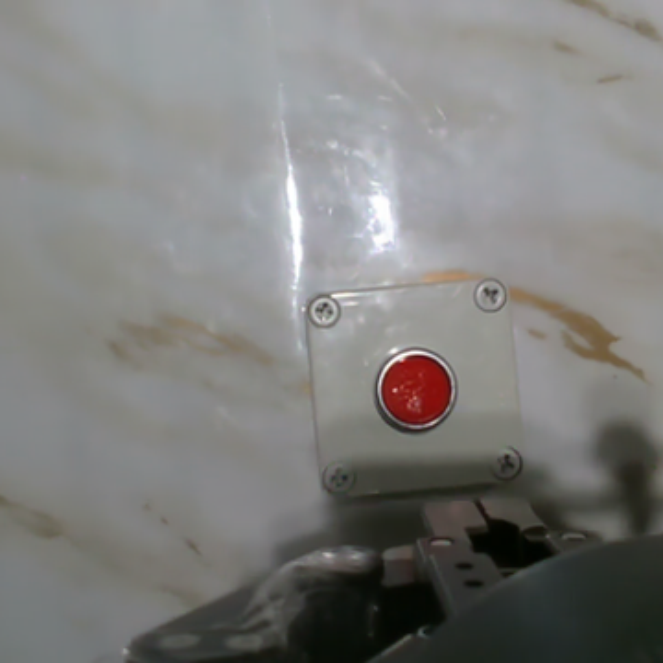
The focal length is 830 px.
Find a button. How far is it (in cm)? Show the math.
Location: (418, 387)
Endpoints: (416, 350), (416, 430)
Span in the image = 430 - 350 = 80 px
Actual span ~ 2.8 cm
Distance = focal length * actual span / span in the image = 830 * 2.8 / 80 = 29.1 cm
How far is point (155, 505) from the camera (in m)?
0.381
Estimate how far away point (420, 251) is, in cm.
38.0
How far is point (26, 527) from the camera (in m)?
0.382
